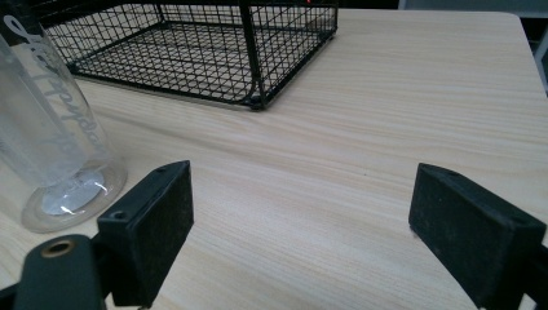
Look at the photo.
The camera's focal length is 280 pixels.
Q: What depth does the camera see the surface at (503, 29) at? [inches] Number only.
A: 13.1
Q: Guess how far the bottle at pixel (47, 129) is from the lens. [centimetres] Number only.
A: 14.3
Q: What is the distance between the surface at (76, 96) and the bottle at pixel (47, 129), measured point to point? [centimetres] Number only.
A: 2.7
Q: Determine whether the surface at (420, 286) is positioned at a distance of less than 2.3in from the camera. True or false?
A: False.
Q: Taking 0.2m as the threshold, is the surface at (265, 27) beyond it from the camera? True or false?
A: True.
